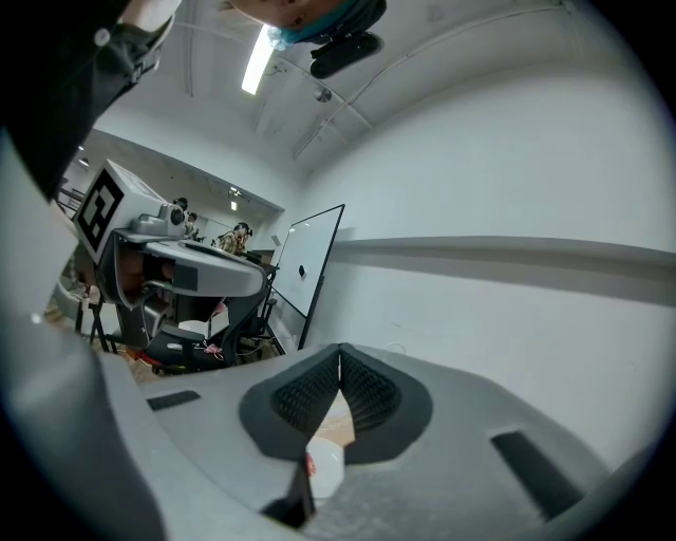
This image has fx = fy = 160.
The surface at (471, 348) is how far from the camera? Give it in feet. A rough figure will do. Answer: approximately 2 feet
Give the 3D distance separating the whiteboard located at (301, 265) and the surface at (359, 141). Give it in feet. A rough figure will do. Answer: approximately 6 feet
Looking at this photo, what's the depth of the surface at (224, 190)? Give it in feet. A rough figure will do. Answer: approximately 16 feet
